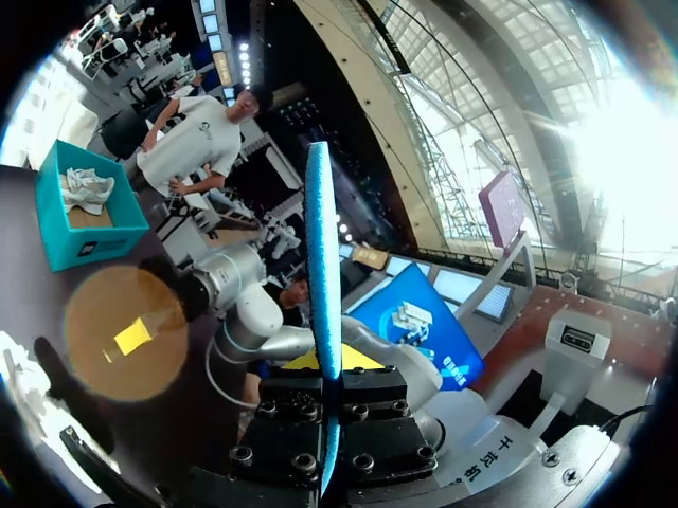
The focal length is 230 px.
Range to the insole at x=320, y=255? Roughly is fine. Answer in a sentence.
From the viewpoint of this photo, the insole at x=320, y=255 is 7 cm away.
Could you figure out which of the spot at x=378, y=395 and the spot at x=361, y=124 is farther away? Answer in a sentence.
Seen from the camera, of the spot at x=378, y=395 and the spot at x=361, y=124 the further one is the spot at x=361, y=124.
What is the distance between the camera and the spot at x=348, y=76? Roughly is fine. Answer in a sentence.
Measured from the camera, the spot at x=348, y=76 is 375 cm away.
Say whether the spot at x=489, y=258 is located less than 600 cm from the camera that shot this. Yes or no?
Yes
Need to know the nearer one: the spot at x=432, y=403 or the spot at x=348, y=104. Answer in a sentence.
Between the spot at x=432, y=403 and the spot at x=348, y=104, the one more in the foreground is the spot at x=432, y=403.
Would you say the spot at x=366, y=396 sits under 10 cm away from the camera? Yes or no?
Yes
Length of the straight line joining the spot at x=489, y=258 and the insole at x=320, y=255? Roughly is fine. Answer in a sentence.
The distance from the spot at x=489, y=258 to the insole at x=320, y=255 is 489 cm.
